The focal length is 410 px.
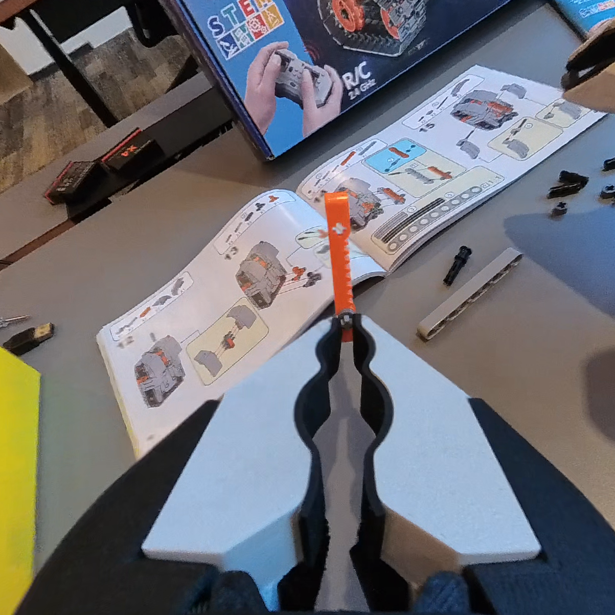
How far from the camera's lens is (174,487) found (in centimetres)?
7.4

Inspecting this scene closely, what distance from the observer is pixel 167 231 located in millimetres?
376

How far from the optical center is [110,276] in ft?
1.203

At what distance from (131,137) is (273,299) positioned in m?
0.334

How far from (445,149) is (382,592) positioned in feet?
0.913

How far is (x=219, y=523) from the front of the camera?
66 millimetres

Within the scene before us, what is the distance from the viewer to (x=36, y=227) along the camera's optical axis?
18.77 inches

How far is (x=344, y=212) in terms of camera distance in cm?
14.5

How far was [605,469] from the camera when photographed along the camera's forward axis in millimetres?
146

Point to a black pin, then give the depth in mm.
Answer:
(457, 264), 230 mm

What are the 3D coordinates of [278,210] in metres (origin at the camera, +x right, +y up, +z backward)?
(-0.018, 0.065, -0.304)

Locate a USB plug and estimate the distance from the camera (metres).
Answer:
(29, 338), 0.342 metres

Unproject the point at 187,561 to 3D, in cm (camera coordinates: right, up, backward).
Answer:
(-1.8, -4.0, -6.1)

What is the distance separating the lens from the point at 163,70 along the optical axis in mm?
3014

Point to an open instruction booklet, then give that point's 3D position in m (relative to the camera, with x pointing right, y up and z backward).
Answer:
(199,325), at (-0.070, -0.015, -0.286)

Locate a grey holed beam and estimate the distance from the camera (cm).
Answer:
(470,293), 21.3 cm

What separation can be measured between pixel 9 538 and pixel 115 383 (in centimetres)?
10.0

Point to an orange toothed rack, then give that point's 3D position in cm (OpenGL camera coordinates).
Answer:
[340, 255], at (1.3, 1.7, -15.0)
